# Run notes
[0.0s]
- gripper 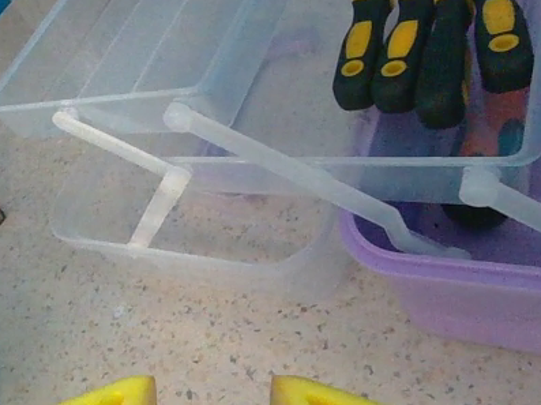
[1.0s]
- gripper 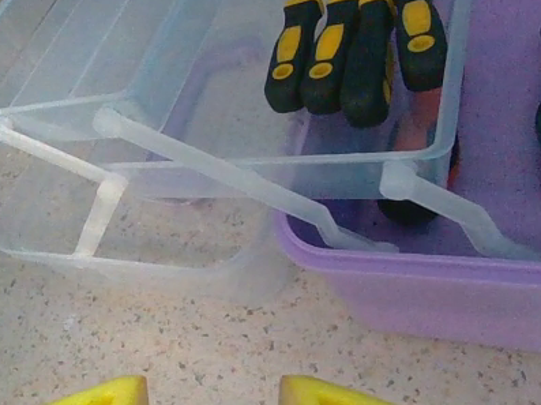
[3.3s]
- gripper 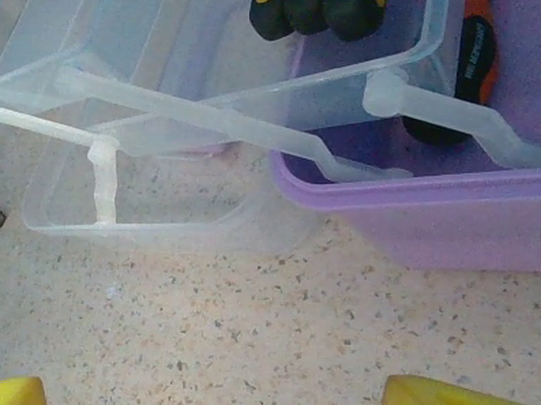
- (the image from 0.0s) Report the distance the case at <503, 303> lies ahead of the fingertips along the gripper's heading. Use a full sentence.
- Along where the gripper points, the separation between its tips and the case at <503, 303> is 63 millimetres.
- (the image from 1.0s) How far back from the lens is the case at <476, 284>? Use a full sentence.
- Measured from the camera, the case at <476, 284> is 147 millimetres away.
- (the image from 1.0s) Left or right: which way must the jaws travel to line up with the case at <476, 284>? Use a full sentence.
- To grasp the case at <476, 284>, the jaws have to slide right.
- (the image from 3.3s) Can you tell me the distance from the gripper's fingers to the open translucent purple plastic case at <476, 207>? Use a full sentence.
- From the fingertips, the distance to the open translucent purple plastic case at <476, 207> comes to 81 millimetres.
